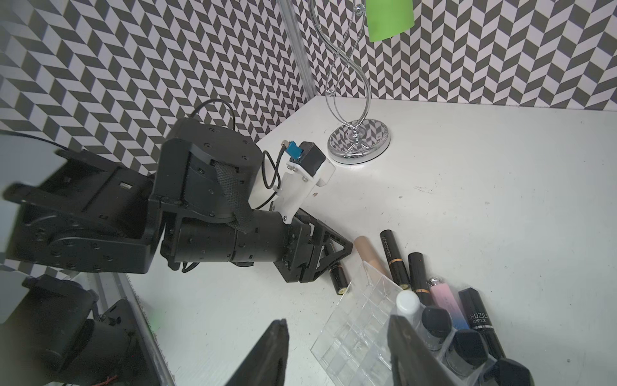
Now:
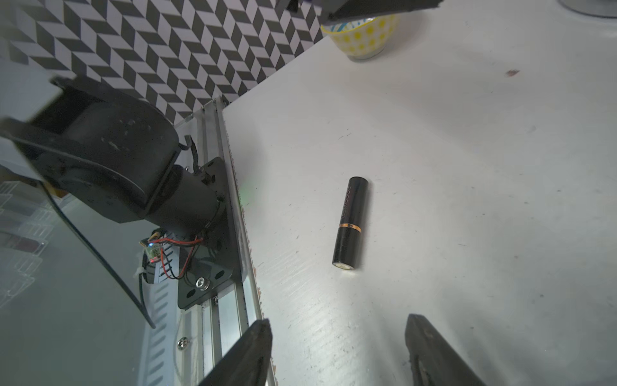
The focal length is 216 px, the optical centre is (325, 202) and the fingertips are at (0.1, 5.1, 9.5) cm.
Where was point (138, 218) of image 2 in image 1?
[49, 381]
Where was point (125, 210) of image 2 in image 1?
[42, 376]
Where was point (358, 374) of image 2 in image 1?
out of view
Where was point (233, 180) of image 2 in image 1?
[140, 314]
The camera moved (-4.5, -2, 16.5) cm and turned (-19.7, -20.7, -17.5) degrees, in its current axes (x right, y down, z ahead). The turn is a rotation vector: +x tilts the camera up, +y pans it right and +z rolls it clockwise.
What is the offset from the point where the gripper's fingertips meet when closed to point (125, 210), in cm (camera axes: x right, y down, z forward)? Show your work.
Same point in image 1: (42, 376)
Lens distortion: small
With the camera's turn undone = (42, 376) rotated by (19.7, 20.7, 17.5) degrees = (192, 201)
Shift in x = 192 - 125 = 67 px
Pixels from centre = 192 - 325 = -133 px
Depth = (focal length * move right - pixels from centre * move ahead) / shift = (216 * (-4.5) - (-133) * 16.5) / 67 = (-972 - (-2194.5)) / 67 = 1222.5 / 67 = 18.2 cm
Right of the camera ~ -17.1 cm
Down from the camera ~ 0.6 cm
From the fingertips = (right, down, depth) - fingertips = (-17.1, 0.6, 18.2) - (0.1, 5.1, 9.5) = (-17.2, -4.5, 8.7) cm
If I closed now, would that point be between the fingertips? no
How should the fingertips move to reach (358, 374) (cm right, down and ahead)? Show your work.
Same point in image 1: out of view, so can't triangulate
Depth by eye ~ 14.8 cm
Right of the camera ~ 2.2 cm
Down from the camera ~ 11.0 cm
From the fingertips = (right, down, depth) - fingertips = (2.2, 11.0, 14.8) - (0.1, 5.1, 9.5) = (2.1, 5.9, 5.3) cm
If I closed now, would that point be between the fingertips? no
